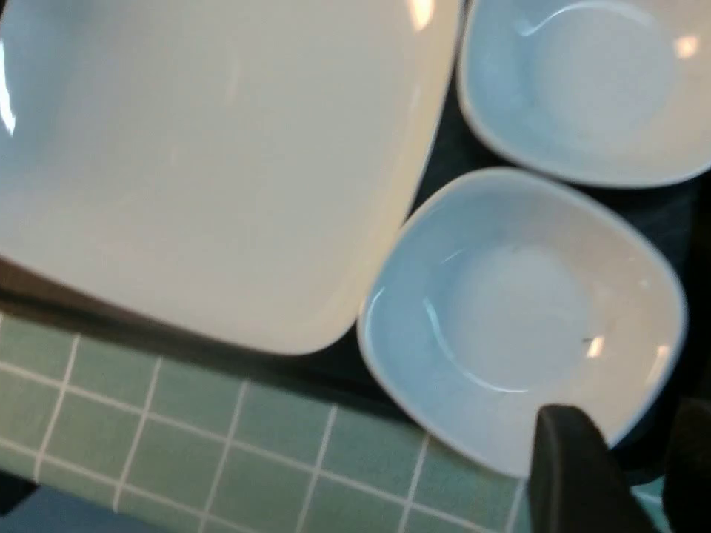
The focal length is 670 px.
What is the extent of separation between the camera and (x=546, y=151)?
333 millimetres

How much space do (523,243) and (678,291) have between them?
0.242ft

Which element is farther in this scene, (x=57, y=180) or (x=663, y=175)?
(x=57, y=180)

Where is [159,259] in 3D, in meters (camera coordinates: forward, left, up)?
(0.359, 0.103, 0.004)

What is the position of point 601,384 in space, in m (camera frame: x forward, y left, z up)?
(0.310, -0.115, -0.055)

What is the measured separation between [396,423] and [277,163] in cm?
14.8

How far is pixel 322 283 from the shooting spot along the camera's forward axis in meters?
0.34

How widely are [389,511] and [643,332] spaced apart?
149mm

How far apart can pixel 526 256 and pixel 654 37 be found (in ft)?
0.41

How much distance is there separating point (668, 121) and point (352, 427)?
21.5 centimetres

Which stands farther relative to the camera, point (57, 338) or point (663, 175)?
point (57, 338)

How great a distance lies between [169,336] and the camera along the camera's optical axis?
0.36 m

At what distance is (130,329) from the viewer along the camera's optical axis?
1.183ft

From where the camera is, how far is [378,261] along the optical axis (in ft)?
1.11

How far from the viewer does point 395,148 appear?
346 mm

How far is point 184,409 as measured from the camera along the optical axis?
351mm

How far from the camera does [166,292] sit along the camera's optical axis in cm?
35.6

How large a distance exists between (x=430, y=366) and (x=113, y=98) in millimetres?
226

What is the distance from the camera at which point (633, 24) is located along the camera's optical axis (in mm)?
334

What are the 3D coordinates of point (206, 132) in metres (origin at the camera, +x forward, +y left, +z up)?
(0.365, 0.080, 0.072)
